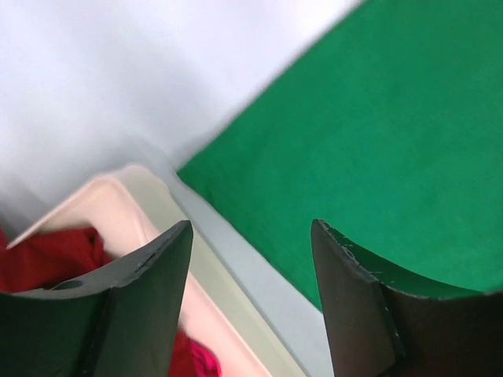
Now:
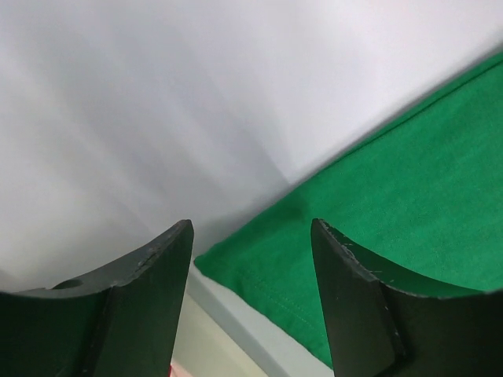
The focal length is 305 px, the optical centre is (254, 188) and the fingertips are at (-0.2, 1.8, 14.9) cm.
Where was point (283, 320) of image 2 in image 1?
[243, 226]
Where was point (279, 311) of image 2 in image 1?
[240, 218]
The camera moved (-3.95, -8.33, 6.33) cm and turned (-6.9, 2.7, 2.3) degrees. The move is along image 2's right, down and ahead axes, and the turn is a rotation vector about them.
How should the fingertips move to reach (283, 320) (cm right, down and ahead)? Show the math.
Same point in image 1: (243, 226)
Lens distortion: small
Corrected for the turn = (243, 226) rotated by (6.9, -2.7, -2.3) degrees = (229, 190)
Disparity in y = 190 - 320 = -130 px
Pixels from centre = 190 - 188 = 2 px
Depth = (focal length * move down - pixels from centre * move ahead) / disparity = (305 * (-8.33) - 2 * 6.33) / (-130) = (-2540.65 - 12.66) / (-130) = -2553.31 / (-130) = 19.6 cm
Right of the camera = (x - centre x) * depth / focal length = (283 - 254) * 19.6 / 305 = 1.9 cm
Down from the camera = (y - centre y) * depth / focal length = (320 - 188) * 19.6 / 305 = 8.5 cm
From the fingertips = (right, down, depth) - fingertips = (1.9, 8.5, 19.6) - (-0.2, 1.8, 14.9) = (2.1, 6.7, 4.7) cm
Between the fingers? no
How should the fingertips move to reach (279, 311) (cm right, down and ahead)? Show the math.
Same point in image 1: (240, 218)
Lens distortion: small
Corrected for the turn = (240, 218) rotated by (6.9, -2.7, -2.3) degrees = (226, 182)
Disparity in y = 182 - 311 = -129 px
Pixels from centre = 182 - 188 = -6 px
Depth = (focal length * move down - pixels from centre * move ahead) / disparity = (305 * (-8.33) - (-6) * 6.33) / (-129) = (-2540.65 - (-37.98)) / (-129) = -2502.67 / (-129) = 19.4 cm
Right of the camera = (x - centre x) * depth / focal length = (279 - 254) * 19.4 / 305 = 1.6 cm
Down from the camera = (y - centre y) * depth / focal length = (311 - 188) * 19.4 / 305 = 7.8 cm
From the fingertips = (right, down, depth) - fingertips = (1.6, 7.8, 19.4) - (-0.2, 1.8, 14.9) = (1.8, 6.0, 4.5) cm
Between the fingers? no
